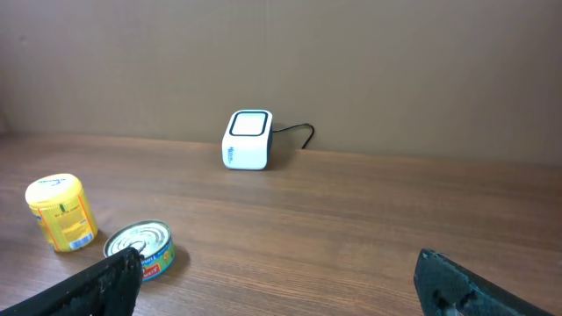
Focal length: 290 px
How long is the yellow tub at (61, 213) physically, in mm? approximately 103 mm
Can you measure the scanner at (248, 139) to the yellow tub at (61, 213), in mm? approximately 308 mm
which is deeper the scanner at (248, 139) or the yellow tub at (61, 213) the scanner
